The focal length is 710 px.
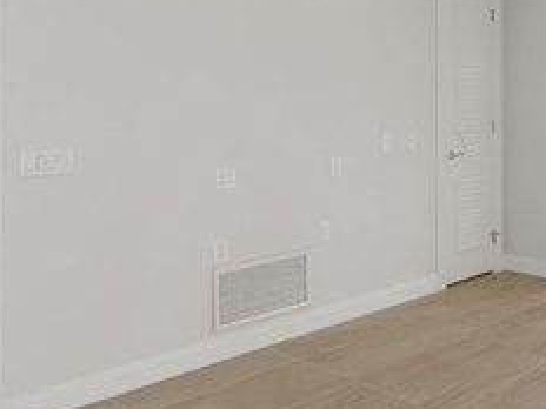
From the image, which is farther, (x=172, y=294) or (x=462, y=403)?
(x=172, y=294)

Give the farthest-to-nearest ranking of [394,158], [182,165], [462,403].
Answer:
1. [394,158]
2. [182,165]
3. [462,403]

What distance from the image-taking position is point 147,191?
382 centimetres

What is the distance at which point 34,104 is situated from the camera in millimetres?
3464

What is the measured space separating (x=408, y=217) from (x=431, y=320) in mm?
780

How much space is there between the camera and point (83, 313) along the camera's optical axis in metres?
3.71

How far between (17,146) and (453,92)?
2.97 m

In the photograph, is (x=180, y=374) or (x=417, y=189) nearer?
(x=180, y=374)

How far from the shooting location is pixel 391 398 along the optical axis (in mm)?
3444

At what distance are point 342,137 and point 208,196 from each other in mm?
990

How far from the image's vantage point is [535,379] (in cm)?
349

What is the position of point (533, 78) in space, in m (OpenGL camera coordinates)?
(2.03, 0.97, -5.22)

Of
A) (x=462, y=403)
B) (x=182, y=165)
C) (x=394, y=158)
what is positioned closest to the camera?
(x=462, y=403)

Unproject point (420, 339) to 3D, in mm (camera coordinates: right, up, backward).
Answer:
(875, -781, -4202)

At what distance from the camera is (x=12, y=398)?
3.56 metres

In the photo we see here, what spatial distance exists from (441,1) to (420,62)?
1.65 feet

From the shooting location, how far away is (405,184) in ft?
16.1

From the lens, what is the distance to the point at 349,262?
4.68 meters

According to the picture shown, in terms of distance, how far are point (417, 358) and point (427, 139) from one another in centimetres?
170

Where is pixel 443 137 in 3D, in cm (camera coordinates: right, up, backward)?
(126, 49, -508)

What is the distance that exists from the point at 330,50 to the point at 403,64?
2.17 feet

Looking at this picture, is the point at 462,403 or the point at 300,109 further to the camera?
the point at 300,109

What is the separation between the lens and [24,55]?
341 centimetres
